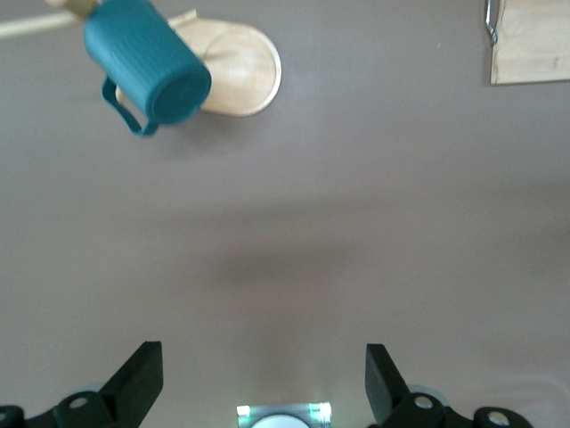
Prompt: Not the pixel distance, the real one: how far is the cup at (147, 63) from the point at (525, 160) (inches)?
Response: 24.6 in

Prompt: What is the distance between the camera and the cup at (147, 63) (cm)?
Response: 31.7 cm

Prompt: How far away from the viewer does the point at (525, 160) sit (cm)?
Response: 60.9 cm

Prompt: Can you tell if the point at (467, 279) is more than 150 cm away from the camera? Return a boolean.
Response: false

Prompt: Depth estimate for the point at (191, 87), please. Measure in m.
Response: 0.361 m

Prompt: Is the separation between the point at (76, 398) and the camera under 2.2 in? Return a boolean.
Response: false

